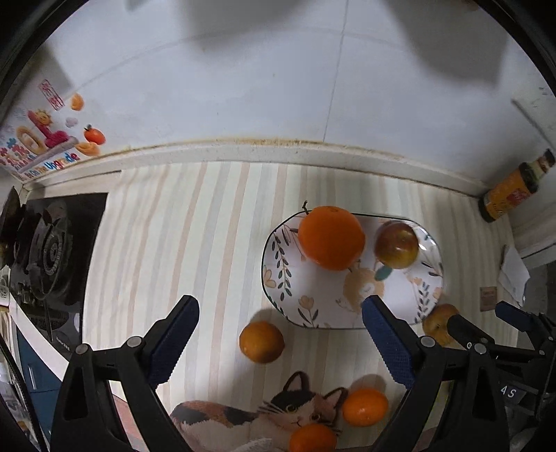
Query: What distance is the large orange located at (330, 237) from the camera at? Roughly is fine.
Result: ~23 cm
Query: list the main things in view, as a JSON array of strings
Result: ["white plate with floral pattern", "orange fruits", "brownish-green round fruit", "striped surface", "black stove", "amber bottle", "white wall", "black gripper"]
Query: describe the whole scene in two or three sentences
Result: A black gripper reaches over a beige and white striped surface, where a patterned white plate holds a large orange and a smaller brownish-green fruit. More round orange fruits sit on the surface around the plate and near the gripper. A black stove is on the left, a white wall is behind, and an amber bottle stands on the right.
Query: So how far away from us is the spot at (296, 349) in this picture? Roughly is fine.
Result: ~26 cm
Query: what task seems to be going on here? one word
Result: sorting
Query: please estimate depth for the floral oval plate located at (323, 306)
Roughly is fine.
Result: ~26 cm
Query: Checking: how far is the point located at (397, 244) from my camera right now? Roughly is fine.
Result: ~24 cm
